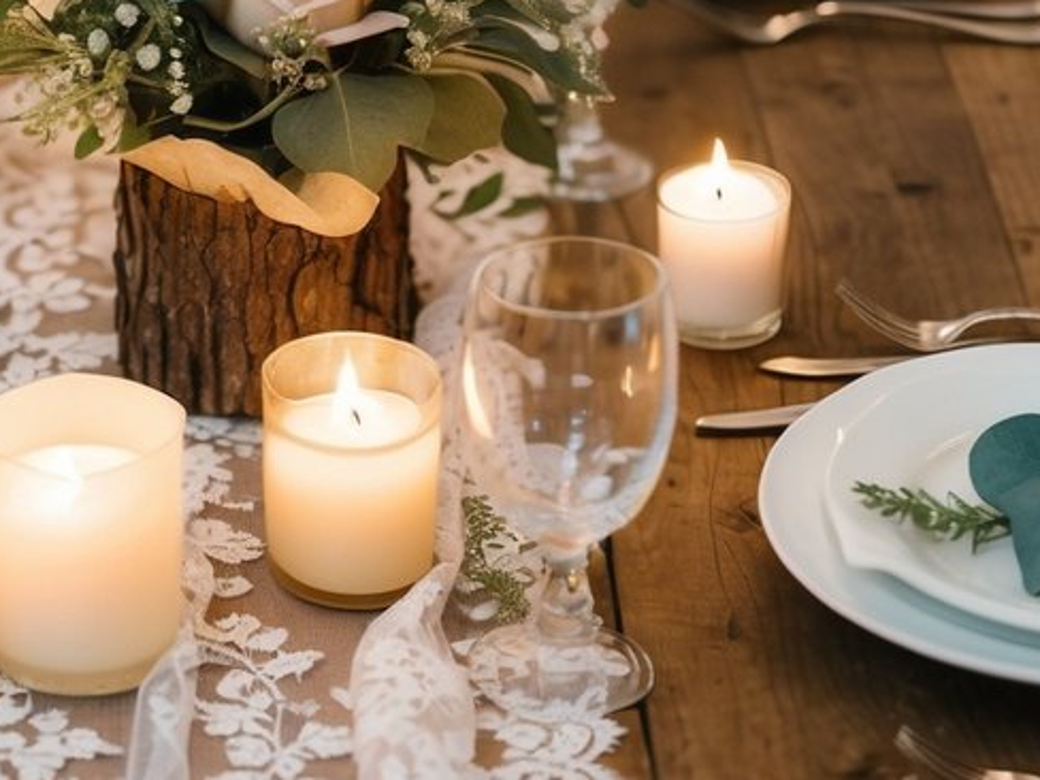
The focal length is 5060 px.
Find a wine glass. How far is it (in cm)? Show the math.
Location: (567, 437)
Edge pixels: (567, 235), (572, 695)
Apparent size = sqrt((572 - 567)**2 + (695 - 235)**2) = 460 px
Real size ~ 17.6 cm
Depth = focal length * real size / apparent size = 5060 * 17.6 / 460 = 193.6 cm
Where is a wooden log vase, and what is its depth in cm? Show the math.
Location: (244, 286)
Edge pixels: (116, 299), (412, 269)
Apparent size = sqrt((412 - 116)**2 + (299 - 269)**2) = 298 px
Real size ~ 12.5 cm
Depth = focal length * real size / apparent size = 5060 * 12.5 / 298 = 212.2 cm
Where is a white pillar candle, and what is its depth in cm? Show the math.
Location: (77, 531)
Edge pixels: (75, 691), (79, 376)
Apparent size = sqrt((79 - 75)**2 + (691 - 376)**2) = 315 px
Real size ~ 12.3 cm
Depth = focal length * real size / apparent size = 5060 * 12.3 / 315 = 197.6 cm
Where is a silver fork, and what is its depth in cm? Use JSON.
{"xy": [872, 11], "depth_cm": 247.7}
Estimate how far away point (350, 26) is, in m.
2.05
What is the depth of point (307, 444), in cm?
199.8
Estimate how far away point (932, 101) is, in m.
2.40
